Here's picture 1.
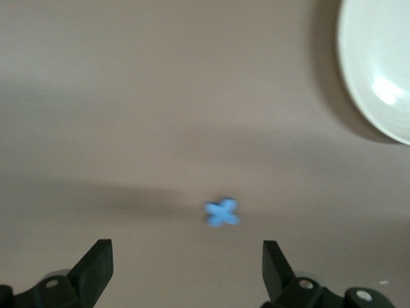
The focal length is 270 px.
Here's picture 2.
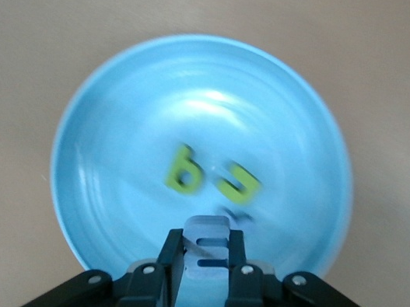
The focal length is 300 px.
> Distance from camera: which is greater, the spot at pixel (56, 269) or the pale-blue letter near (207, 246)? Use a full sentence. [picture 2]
In terms of distance to the camera, between the spot at pixel (56, 269) and the pale-blue letter near (207, 246) the larger belongs to the spot at pixel (56, 269).
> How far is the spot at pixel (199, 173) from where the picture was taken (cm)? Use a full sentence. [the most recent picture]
Along the camera's viewing axis, the spot at pixel (199, 173) is 21.6 centimetres out.
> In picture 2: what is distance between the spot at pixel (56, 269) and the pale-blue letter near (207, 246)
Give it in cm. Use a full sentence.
In the real scene, the spot at pixel (56, 269) and the pale-blue letter near (207, 246) are separated by 16.9 centimetres, point to point.
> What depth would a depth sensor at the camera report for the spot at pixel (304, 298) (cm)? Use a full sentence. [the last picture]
The spot at pixel (304, 298) lies at roughly 10.0 centimetres from the camera.
